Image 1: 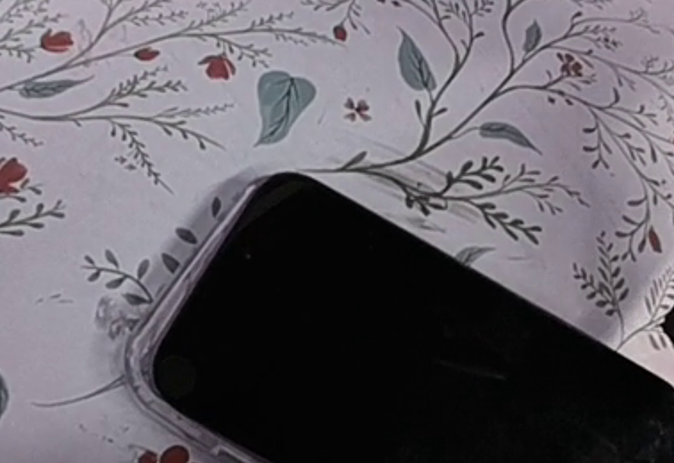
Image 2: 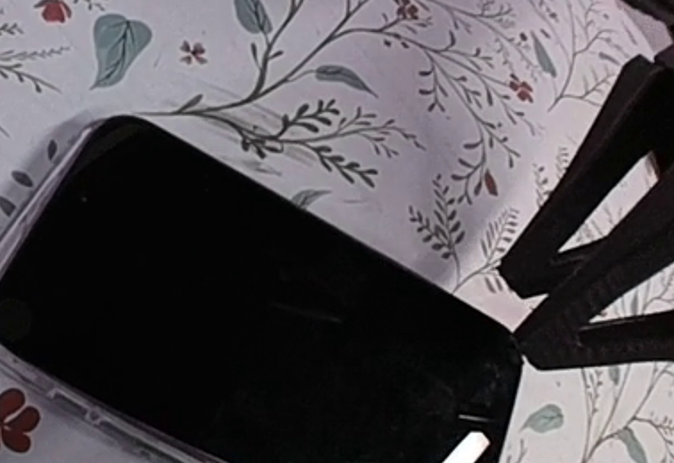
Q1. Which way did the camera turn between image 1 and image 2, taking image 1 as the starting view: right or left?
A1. Right

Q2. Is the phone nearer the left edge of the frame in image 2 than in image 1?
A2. Yes

